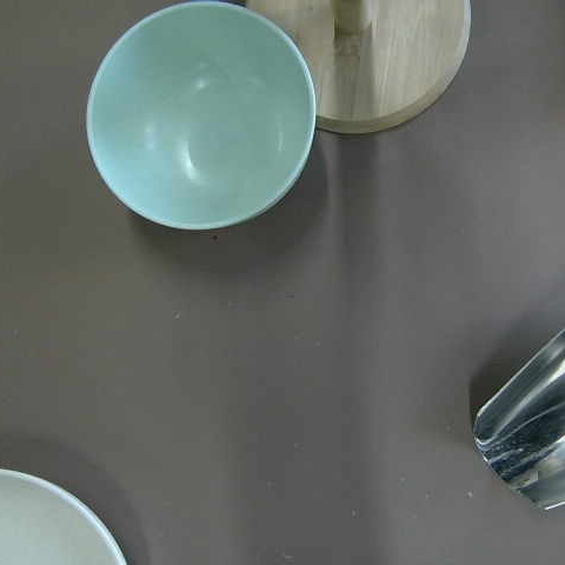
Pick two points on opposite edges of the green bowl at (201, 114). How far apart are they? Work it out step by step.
Physical size ≈ 13.3 cm
Edges: (86, 115), (314, 115)
Apparent size = 314 − 86 = 228 px
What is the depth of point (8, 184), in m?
0.378
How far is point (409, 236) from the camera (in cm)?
35.7
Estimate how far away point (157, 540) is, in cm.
35.6
